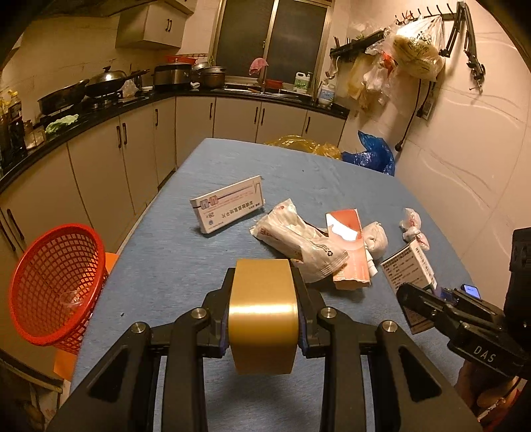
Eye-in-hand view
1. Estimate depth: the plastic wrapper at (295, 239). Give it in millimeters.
~233 millimeters.
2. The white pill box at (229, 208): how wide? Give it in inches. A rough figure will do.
~2 inches.
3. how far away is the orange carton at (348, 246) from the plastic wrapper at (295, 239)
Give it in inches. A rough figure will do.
~3 inches.
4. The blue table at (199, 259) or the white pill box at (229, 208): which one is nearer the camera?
The blue table.
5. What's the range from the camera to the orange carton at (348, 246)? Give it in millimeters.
~236 millimeters.
